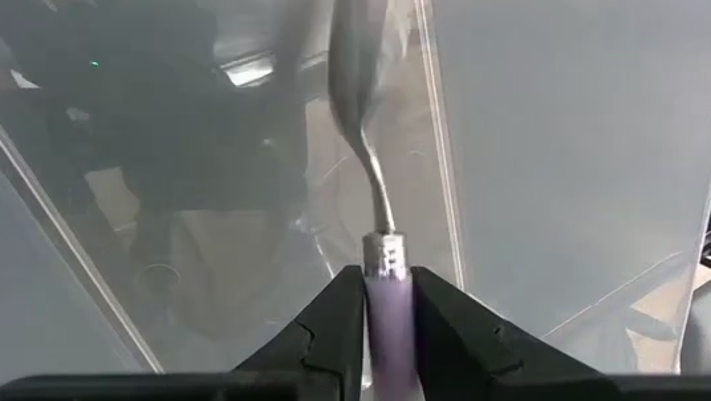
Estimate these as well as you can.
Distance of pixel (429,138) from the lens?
around 16.7 cm

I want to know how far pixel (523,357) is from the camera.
around 6.1 cm

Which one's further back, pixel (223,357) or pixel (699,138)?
pixel (699,138)

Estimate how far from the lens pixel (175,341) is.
around 15.1 cm

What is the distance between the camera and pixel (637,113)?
around 22.0 cm

